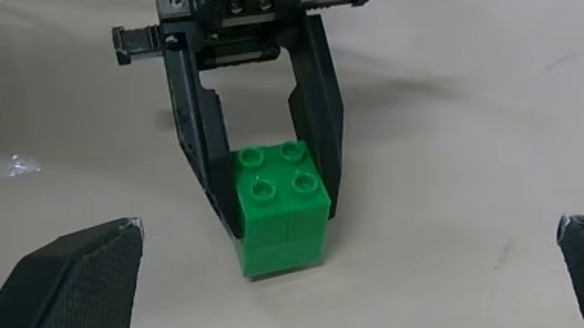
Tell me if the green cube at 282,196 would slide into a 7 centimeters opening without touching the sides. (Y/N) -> Y.
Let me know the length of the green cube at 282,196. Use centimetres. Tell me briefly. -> Lengthwise, the green cube at 282,196 comes in at around 4.5 centimeters.
